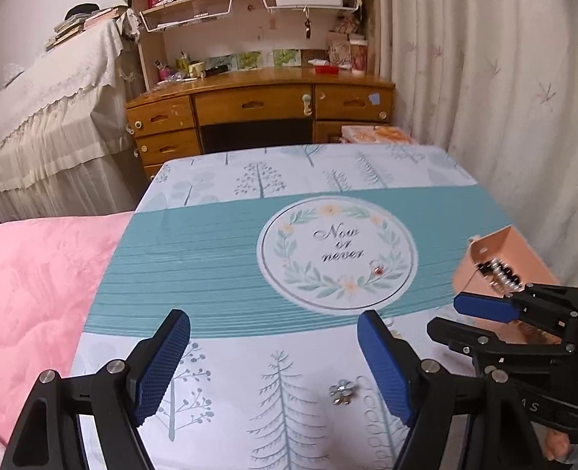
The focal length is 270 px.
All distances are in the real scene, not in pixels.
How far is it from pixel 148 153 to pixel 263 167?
36.26 inches

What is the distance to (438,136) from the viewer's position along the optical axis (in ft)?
2.45

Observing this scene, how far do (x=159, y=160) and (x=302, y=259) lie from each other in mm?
1118

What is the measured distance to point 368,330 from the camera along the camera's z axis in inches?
4.13

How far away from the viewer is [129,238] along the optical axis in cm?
35.9

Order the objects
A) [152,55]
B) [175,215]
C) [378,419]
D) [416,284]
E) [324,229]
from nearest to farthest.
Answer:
[378,419] → [416,284] → [324,229] → [175,215] → [152,55]

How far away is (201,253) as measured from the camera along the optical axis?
0.33m

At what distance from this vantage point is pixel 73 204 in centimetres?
113.0

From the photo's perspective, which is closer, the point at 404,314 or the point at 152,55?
the point at 404,314

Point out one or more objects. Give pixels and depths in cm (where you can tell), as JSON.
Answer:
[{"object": "pink quilted bed", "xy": [15, 287]}, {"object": "red-stone ring", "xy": [378, 269]}, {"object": "wooden desk", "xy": [264, 106], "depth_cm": 100.6}]

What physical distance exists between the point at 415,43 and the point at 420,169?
2.363 feet

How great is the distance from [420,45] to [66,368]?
4.453 ft

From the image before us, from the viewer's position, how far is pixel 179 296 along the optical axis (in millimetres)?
281

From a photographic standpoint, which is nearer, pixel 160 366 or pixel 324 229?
pixel 160 366

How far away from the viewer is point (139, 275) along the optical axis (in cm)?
30.4

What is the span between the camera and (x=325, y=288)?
28.6 cm

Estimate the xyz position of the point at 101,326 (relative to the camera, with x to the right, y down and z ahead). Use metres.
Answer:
(-0.224, 0.110, 0.244)

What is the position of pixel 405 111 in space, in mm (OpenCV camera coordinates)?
(501, -526, 962)
